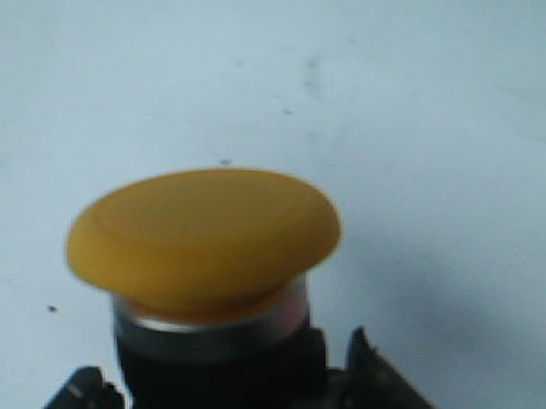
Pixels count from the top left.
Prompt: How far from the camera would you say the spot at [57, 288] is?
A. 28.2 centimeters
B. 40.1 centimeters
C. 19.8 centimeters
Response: A

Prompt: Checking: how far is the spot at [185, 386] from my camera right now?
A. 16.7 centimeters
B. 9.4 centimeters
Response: B

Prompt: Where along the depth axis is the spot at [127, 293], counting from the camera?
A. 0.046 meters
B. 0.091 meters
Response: B

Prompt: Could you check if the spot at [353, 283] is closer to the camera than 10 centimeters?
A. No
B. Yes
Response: A

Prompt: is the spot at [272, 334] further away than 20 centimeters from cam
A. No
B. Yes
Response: A

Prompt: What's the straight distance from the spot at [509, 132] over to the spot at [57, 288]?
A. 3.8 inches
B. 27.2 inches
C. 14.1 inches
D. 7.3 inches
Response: D

